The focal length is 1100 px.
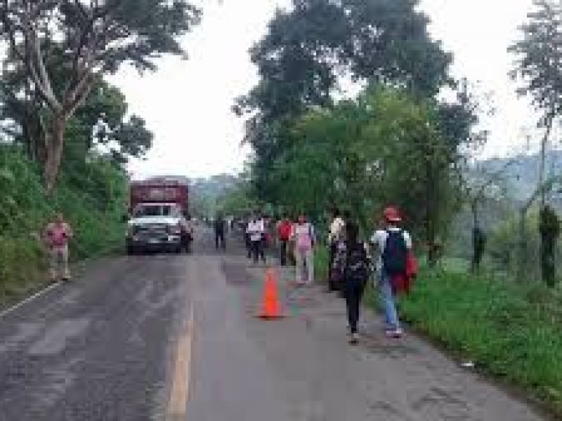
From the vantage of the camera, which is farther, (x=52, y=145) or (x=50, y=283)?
(x=52, y=145)

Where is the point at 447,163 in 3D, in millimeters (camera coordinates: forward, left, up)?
(26562, -3995, 1140)

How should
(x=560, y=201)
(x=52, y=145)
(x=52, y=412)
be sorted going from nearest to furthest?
1. (x=52, y=412)
2. (x=560, y=201)
3. (x=52, y=145)

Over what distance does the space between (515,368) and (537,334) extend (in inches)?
63.5

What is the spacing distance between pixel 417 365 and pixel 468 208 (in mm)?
17044

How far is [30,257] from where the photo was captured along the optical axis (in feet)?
94.6

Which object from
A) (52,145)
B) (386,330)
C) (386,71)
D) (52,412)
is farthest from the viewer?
(386,71)

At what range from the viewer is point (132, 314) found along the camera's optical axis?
60.3ft

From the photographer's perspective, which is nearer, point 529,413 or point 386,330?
point 529,413

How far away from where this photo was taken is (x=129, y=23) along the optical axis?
38.3m

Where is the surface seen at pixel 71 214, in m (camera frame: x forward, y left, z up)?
(43.75, 8.30, -0.15)

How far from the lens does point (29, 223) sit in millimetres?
32562

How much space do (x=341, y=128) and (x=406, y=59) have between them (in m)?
17.3

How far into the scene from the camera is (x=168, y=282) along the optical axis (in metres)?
26.0

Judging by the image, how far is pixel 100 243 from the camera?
45.3 m

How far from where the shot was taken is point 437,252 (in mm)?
27938

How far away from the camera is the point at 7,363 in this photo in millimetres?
12883

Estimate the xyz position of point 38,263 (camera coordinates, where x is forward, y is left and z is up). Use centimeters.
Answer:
(2952, 647, -142)

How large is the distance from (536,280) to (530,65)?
985 cm

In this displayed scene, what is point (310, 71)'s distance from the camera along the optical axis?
181 feet

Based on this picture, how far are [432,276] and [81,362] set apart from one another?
1157cm

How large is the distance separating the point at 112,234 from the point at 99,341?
40120 mm
